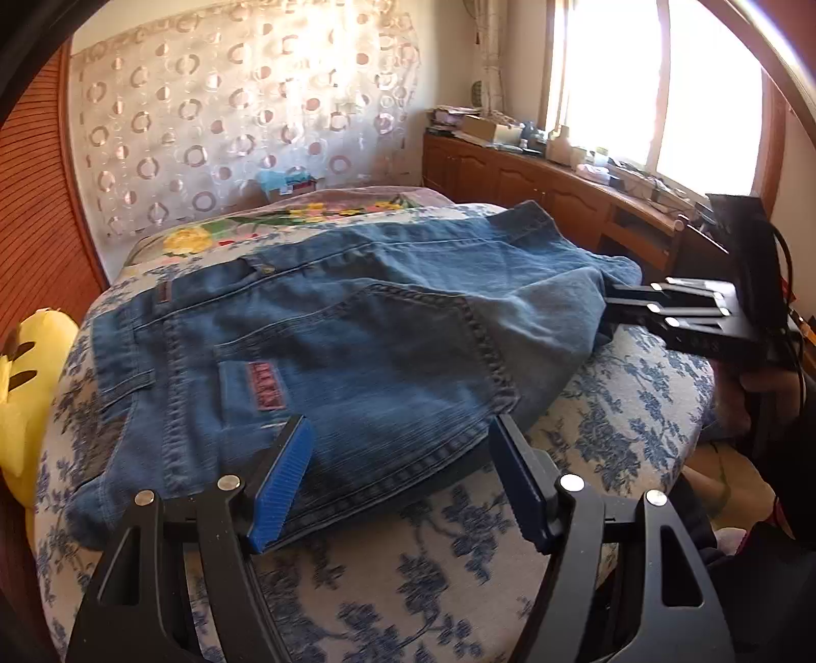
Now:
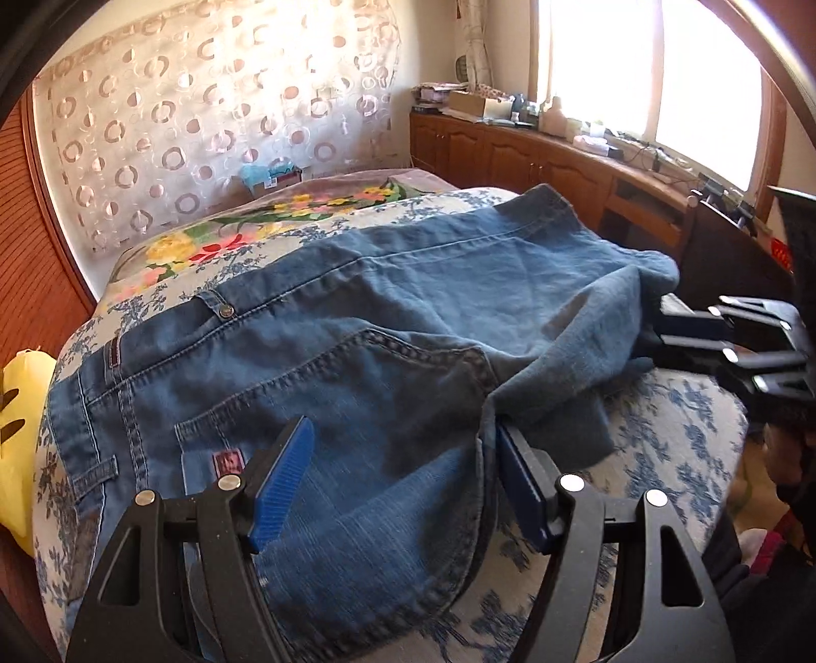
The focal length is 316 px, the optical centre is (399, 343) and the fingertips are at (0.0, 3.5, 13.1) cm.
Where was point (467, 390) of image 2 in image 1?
[455, 324]
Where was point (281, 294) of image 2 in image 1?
[311, 261]
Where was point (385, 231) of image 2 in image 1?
[394, 227]
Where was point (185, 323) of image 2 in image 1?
[230, 276]
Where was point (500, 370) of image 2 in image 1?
[480, 311]
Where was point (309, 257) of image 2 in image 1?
[334, 239]
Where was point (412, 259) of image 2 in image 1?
[413, 248]
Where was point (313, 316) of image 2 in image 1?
[335, 279]
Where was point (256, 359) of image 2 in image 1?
[288, 305]
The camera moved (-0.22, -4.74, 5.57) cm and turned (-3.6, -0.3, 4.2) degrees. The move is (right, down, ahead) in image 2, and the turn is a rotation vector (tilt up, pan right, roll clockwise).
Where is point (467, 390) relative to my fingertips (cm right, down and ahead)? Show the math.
In image 1: (455, 324)
Lens distortion: small
With the camera's turn undone = (455, 324) rotated by (3.6, 0.3, -4.2) degrees = (455, 300)
Shift in y = 300 - 390 = -90 px
Pixels from centre = 300 - 343 = -43 px
Depth = (focal length × move down - pixels from centre × move ahead) / shift = (316 × (-4.74) - (-43) × 5.57) / (-90) = (-1497.84 - (-239.51)) / (-90) = -1258.33 / (-90) = 14.0 cm
Right of the camera = (x - centre x) × depth / focal length = (467 - 399) × 14.0 / 316 = 3.0 cm
Down from the camera = (y - centre y) × depth / focal length = (390 - 343) × 14.0 / 316 = 2.1 cm
Offset = (right, down, depth) - fingertips = (3.0, 2.1, 14.0) - (0.0, 3.5, 13.1) = (3.0, -1.4, 0.9) cm
Between the fingers? maybe
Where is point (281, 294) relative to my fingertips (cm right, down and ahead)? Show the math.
In image 1: (311, 261)
Lens distortion: small
With the camera's turn undone = (311, 261) rotated by (3.6, 0.3, -4.2) degrees = (305, 246)
Shift in y = 246 - 294 = -48 px
Pixels from centre = 246 - 343 = -97 px
Depth = (focal length × move down - pixels from centre × move ahead) / shift = (316 × (-4.74) - (-97) × 5.57) / (-48) = (-1497.84 - (-540.29)) / (-48) = -957.55 / (-48) = 19.9 cm
Right of the camera ≈ -7.9 cm
Down from the camera ≈ -3.3 cm
Offset = (right, down, depth) - fingertips = (-7.9, -3.3, 19.9) - (0.0, 3.5, 13.1) = (-7.9, -6.8, 6.8) cm
Between the fingers? no
